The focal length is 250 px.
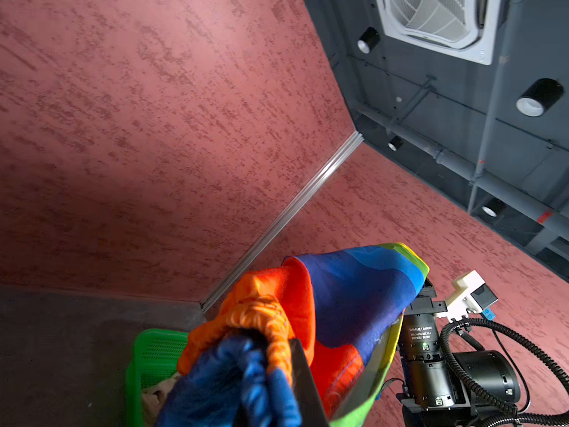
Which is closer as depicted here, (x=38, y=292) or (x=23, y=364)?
(x=23, y=364)

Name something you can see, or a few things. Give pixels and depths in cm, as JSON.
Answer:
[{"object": "green perforated basket", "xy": [154, 354], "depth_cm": 68.8}, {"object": "beige shorts", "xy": [159, 392], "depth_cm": 60.6}]

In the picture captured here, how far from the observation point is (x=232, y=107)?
64.6 centimetres

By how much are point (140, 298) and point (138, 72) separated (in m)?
0.684

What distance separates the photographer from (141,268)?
2.676ft

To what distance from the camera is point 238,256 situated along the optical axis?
107.0 cm

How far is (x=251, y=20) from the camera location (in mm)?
546

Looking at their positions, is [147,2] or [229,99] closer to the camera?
[147,2]

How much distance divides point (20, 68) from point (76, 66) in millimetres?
76

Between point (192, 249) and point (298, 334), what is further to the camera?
point (192, 249)

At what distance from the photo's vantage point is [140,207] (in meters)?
0.678

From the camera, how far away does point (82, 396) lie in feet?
1.830

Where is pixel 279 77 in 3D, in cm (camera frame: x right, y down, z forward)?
(-1.3, -33.7, 66.8)

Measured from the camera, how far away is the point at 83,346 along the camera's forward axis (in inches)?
24.71

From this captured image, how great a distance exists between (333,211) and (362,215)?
11.2cm

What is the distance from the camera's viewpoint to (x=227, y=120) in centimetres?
65.9

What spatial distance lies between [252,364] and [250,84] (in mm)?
660

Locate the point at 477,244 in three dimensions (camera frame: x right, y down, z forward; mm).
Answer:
(545, 82, 732)
